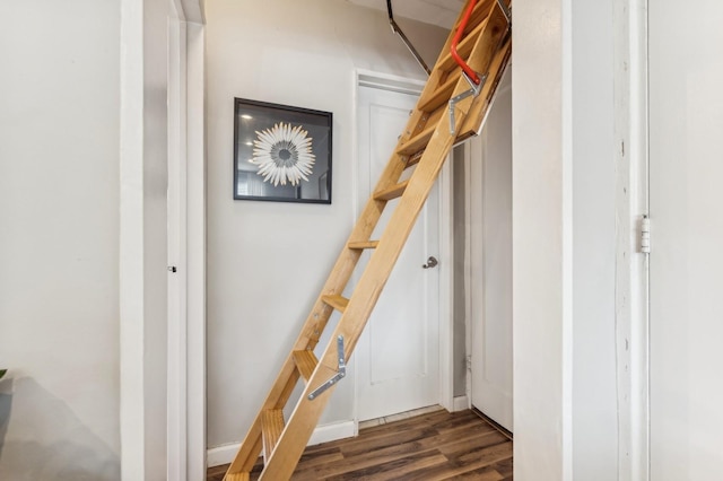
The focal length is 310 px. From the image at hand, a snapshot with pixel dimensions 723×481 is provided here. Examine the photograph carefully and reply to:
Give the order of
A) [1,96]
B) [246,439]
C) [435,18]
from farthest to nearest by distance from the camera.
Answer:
[435,18] > [246,439] > [1,96]

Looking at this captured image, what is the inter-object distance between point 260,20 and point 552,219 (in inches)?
66.7

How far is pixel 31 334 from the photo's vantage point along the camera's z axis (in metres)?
0.52

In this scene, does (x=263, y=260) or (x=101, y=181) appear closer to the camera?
(x=101, y=181)

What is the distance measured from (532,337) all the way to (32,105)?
4.06ft

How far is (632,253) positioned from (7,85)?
137 cm

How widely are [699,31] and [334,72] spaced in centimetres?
147

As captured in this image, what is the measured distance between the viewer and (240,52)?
157 centimetres

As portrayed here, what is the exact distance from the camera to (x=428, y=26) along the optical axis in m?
1.97

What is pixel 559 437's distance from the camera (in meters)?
0.82

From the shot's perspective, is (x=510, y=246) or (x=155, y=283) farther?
(x=510, y=246)

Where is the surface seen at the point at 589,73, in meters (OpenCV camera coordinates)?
(0.62, -0.45, 0.84)

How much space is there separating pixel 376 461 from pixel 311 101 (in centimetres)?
192

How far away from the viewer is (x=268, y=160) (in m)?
1.61

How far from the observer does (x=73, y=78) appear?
53cm

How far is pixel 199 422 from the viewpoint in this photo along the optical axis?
4.50 ft

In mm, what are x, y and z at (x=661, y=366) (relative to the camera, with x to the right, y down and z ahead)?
(766, 322, 785)

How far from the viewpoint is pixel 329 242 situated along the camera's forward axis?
1.74 metres

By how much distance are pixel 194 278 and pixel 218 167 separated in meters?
0.57

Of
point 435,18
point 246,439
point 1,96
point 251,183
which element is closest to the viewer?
point 1,96

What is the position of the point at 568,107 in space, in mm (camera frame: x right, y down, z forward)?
(557, -356, 826)

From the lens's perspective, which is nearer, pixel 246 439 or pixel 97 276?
pixel 97 276

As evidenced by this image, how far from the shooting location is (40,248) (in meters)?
0.53
